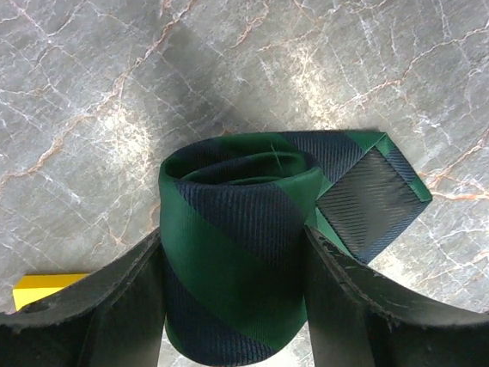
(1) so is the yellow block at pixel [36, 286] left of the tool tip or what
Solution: Yes
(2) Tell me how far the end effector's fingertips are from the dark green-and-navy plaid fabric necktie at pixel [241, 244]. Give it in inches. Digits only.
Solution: 1.5
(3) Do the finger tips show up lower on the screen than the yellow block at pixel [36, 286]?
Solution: No
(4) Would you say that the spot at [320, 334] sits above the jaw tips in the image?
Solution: No
